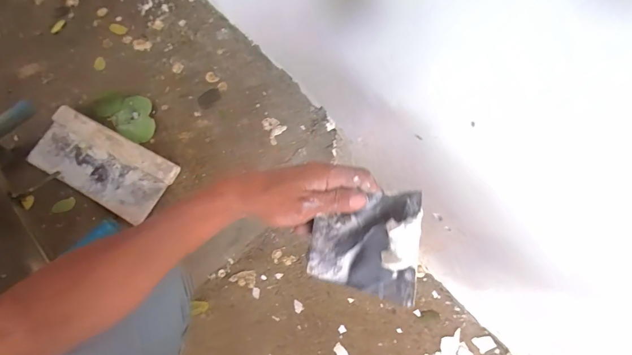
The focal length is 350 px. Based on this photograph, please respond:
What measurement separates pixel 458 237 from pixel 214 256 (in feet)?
1.384

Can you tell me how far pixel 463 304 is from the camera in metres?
0.649

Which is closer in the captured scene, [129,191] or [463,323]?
[129,191]

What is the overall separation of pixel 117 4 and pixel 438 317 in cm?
86.1

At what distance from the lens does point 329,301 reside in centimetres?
67.0

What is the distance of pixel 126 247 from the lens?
317mm

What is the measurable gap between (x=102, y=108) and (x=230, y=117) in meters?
0.226

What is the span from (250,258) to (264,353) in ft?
0.567

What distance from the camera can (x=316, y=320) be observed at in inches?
26.03

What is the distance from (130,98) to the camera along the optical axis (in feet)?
1.988

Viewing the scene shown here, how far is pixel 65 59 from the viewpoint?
633mm

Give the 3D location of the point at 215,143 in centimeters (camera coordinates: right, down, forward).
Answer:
(-17.0, -5.7, 59.6)

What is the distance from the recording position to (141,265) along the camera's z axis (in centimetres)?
31.8

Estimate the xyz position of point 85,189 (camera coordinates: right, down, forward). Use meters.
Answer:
(-0.371, 0.019, 0.565)

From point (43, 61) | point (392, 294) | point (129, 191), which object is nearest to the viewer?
point (392, 294)

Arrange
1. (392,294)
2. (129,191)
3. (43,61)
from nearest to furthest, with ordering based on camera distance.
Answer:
1. (392,294)
2. (129,191)
3. (43,61)

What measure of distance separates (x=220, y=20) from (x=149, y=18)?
0.136m

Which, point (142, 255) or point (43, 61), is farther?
point (43, 61)

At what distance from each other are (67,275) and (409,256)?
0.300 metres

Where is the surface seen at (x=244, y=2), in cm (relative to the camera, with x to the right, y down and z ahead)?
(-23.0, -56.2, 113.0)

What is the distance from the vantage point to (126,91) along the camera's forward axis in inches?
24.41

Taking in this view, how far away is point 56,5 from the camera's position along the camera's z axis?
68.4 cm

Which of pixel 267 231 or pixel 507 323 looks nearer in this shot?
pixel 507 323
